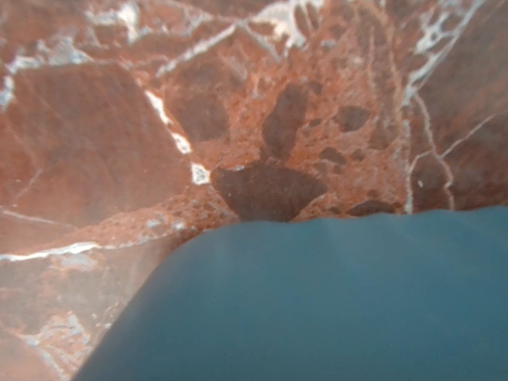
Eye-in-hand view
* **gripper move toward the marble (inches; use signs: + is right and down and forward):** -1.6, -3.0, 0.6
